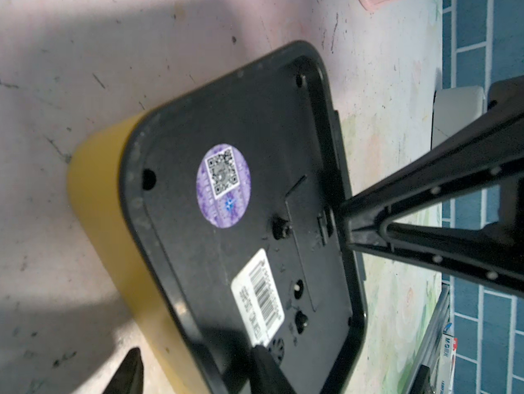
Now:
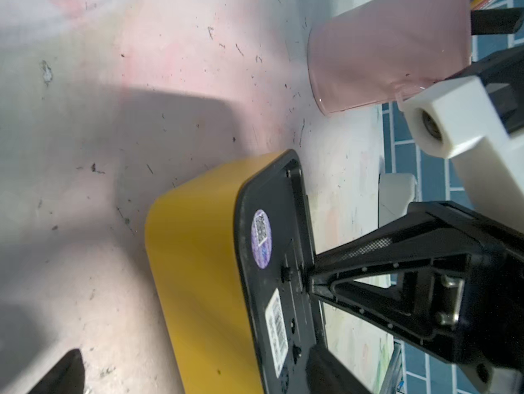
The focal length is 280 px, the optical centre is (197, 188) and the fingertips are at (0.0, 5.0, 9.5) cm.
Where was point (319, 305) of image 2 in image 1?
[355, 257]
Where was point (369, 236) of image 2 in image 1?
[437, 151]
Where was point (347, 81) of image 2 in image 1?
out of view
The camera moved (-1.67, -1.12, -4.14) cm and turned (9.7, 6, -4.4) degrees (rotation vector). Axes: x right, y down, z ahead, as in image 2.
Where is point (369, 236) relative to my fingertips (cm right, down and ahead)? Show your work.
In image 1: (437, 151)
Lens distortion: small
Without the rotation = (437, 151) rotated by (-9.7, -6, 4.4) degrees = (390, 216)
Shift in x = 390 - 369 = 21 px
Pixels from centre = 390 - 197 = 193 px
Depth = (focal length * move right - pixels from centre * move ahead) / shift = (280 * (-1.67) - 193 * (-4.14)) / 21 = (-467.6 - (-799.02)) / 21 = 331.42 / 21 = 15.8 cm
Right of the camera = (x - centre x) * depth / focal length = (369 - 197) * 15.8 / 280 = 9.7 cm
Down from the camera = (y - centre y) * depth / focal length = (236 - 188) * 15.8 / 280 = 2.7 cm
From the fingertips = (right, down, depth) - fingertips = (9.7, 2.7, 15.8) - (0.0, 5.0, 9.5) = (9.7, -2.3, 6.3) cm
If I closed now, would that point be between the fingertips? no
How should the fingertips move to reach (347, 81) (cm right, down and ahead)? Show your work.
In image 1: out of view, so can't triangulate
Estimated depth ≈ 26.2 cm
Right of the camera ≈ 14.1 cm
Down from the camera ≈ -9.4 cm
From the fingertips = (right, down, depth) - fingertips = (14.1, -9.4, 26.2) - (0.0, 5.0, 9.5) = (14.1, -14.4, 16.7) cm
If I closed now, would that point be between the fingertips? no
